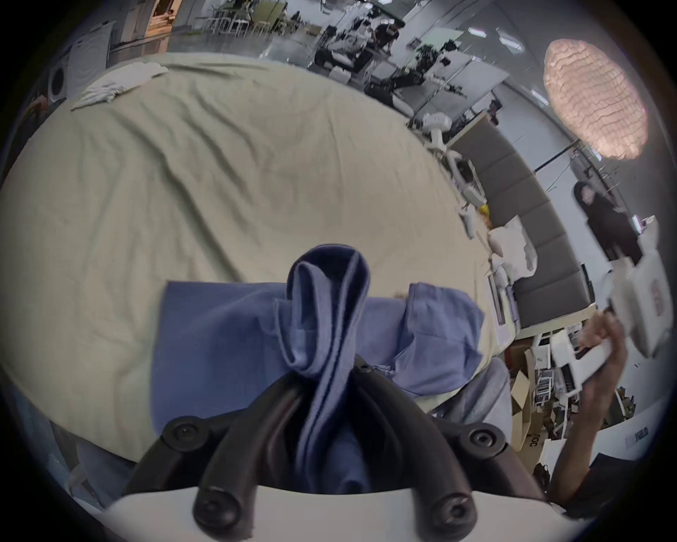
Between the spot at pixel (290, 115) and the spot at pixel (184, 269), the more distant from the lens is the spot at pixel (290, 115).
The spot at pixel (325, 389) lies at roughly 0.08m from the camera.
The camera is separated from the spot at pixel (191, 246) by 0.16m.
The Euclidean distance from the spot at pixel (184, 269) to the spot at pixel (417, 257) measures 0.34m.
